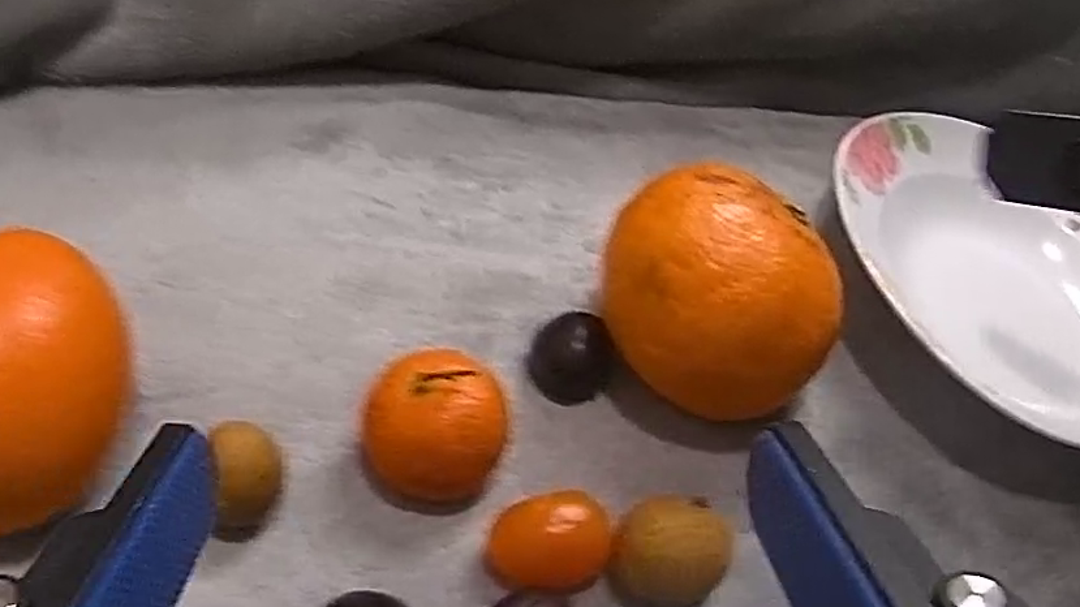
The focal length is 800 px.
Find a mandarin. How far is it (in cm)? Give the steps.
Position in the image: (435, 422)
Edge pixels: (357, 431), (511, 431)
Size in pixels = 511 - 357 = 154 px
Physical size ~ 3.6 cm
Distance = focal length * physical size / size in pixels = 800 * 3.6 / 154 = 18.7 cm
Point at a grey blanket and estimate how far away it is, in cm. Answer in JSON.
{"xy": [368, 211], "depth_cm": 26.2}
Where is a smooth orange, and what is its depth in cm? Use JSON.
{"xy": [1, 381], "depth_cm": 14.2}
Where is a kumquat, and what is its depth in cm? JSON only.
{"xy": [547, 539], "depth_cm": 16.8}
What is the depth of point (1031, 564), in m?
0.183
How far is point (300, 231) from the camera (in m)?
0.252
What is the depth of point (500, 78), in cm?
33.6
